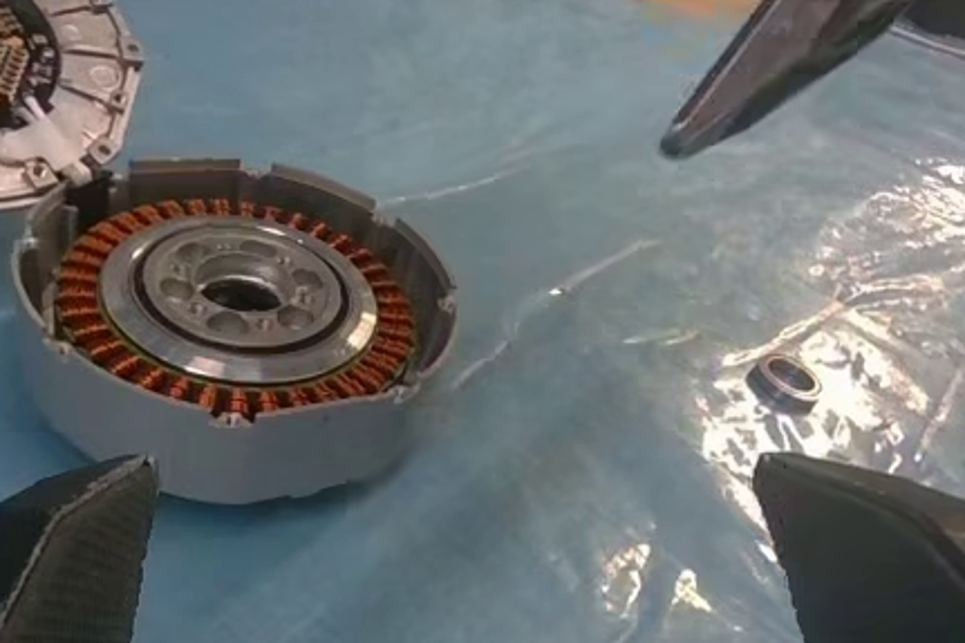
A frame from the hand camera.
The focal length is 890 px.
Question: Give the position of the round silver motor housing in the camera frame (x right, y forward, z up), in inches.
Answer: -0.5, 6.5, -0.4

